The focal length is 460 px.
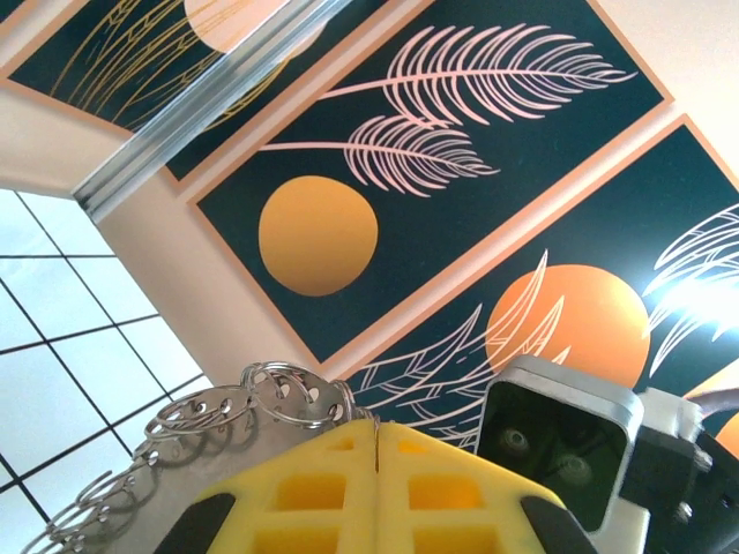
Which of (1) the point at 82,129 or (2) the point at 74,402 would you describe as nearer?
(2) the point at 74,402

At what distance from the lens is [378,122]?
66.1cm

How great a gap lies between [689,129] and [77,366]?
798mm

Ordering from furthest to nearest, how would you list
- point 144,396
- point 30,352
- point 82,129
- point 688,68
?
point 688,68
point 82,129
point 144,396
point 30,352

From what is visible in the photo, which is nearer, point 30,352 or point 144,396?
point 30,352

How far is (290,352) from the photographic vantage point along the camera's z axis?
0.693 m

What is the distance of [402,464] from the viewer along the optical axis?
0.239ft

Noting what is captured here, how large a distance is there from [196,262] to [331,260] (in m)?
0.208

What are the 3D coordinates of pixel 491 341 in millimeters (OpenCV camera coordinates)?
(181, 90, 667)

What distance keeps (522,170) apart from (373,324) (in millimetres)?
309

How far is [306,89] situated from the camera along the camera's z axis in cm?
66.7

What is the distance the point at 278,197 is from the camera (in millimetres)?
683

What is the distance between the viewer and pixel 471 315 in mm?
667

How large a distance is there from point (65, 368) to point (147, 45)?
373 mm

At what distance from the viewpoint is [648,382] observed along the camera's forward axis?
0.649 metres

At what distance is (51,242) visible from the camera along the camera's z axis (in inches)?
20.52

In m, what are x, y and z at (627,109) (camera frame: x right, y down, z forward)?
(0.360, -0.236, 0.626)
